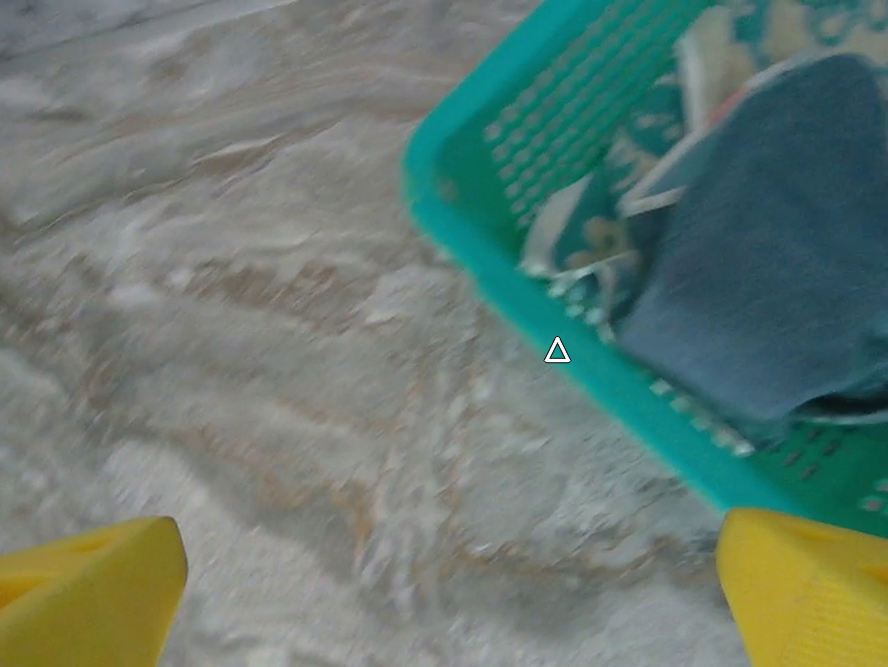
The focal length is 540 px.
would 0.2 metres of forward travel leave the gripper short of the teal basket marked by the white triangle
No

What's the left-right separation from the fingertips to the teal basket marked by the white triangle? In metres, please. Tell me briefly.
Roughly 0.037 metres right.

